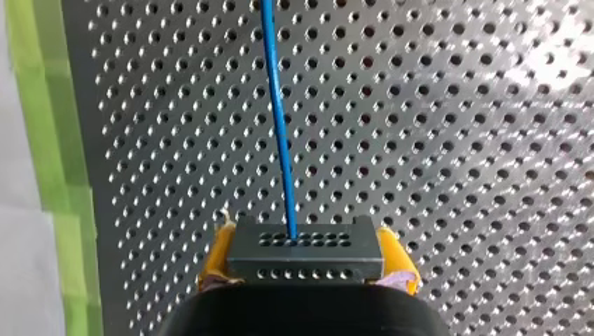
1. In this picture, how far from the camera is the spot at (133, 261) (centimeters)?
38.0 cm
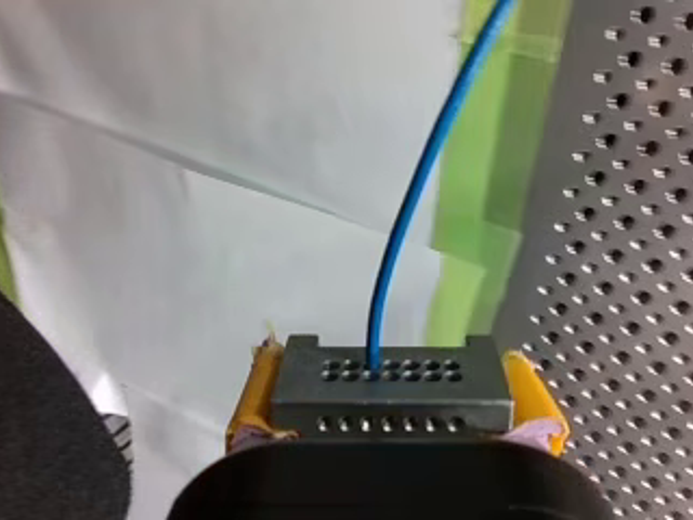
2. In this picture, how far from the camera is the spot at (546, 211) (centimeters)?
35.4 cm
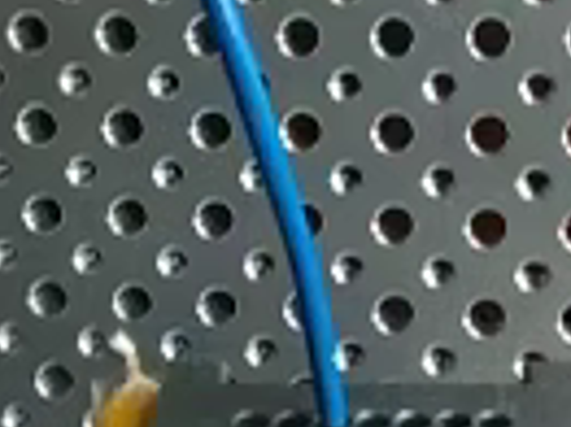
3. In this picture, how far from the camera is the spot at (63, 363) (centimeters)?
30.7 cm
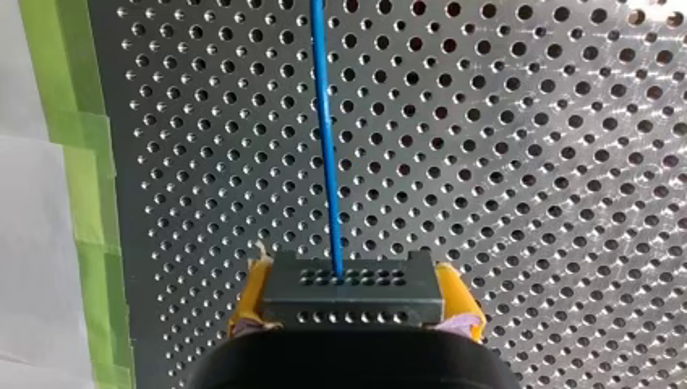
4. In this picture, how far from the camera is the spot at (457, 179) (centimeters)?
32.6 cm
